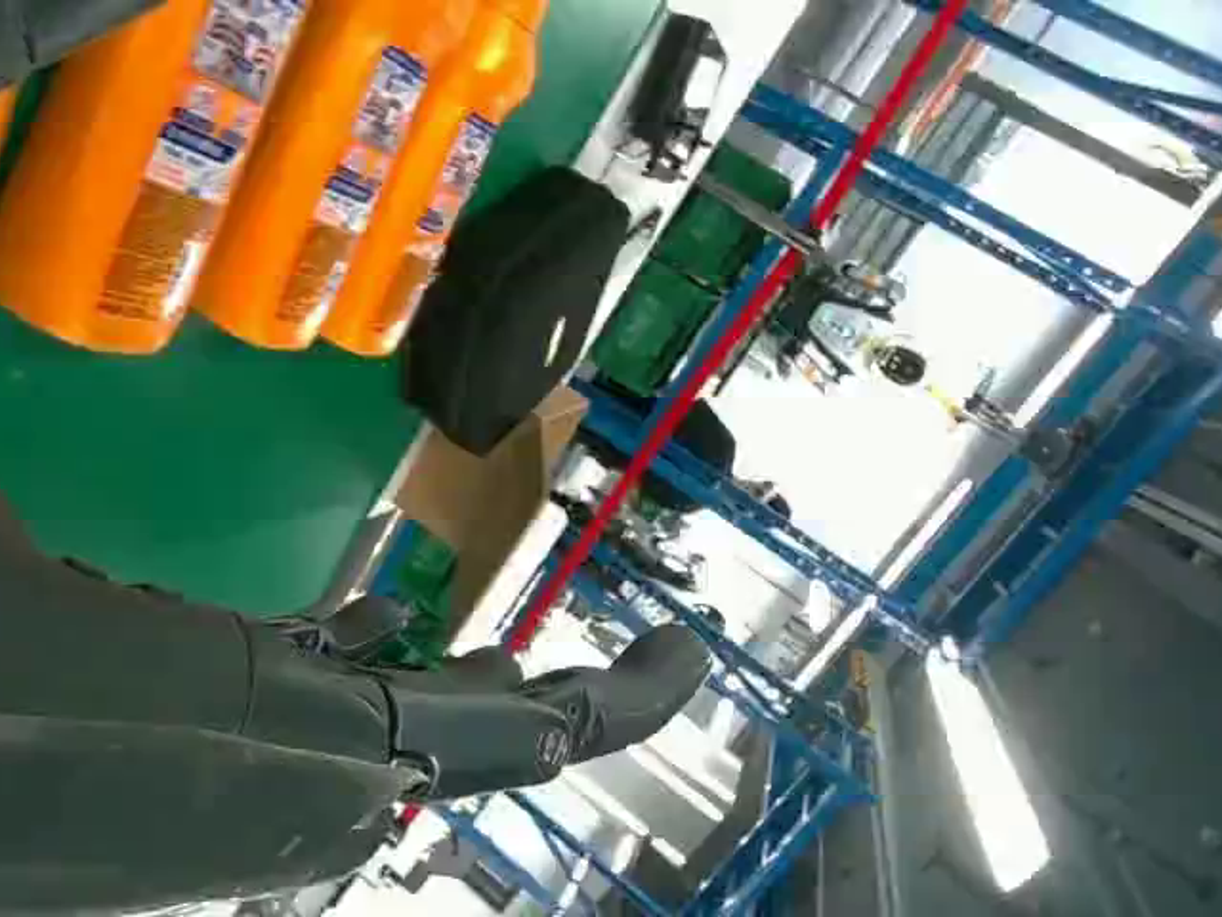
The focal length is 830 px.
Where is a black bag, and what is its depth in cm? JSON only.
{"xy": [495, 342], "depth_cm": 77.5}
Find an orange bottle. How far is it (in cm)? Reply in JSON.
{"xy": [371, 46], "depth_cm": 42.1}
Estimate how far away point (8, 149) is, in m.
0.351
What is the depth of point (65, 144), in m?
0.325
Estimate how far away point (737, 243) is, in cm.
273.3
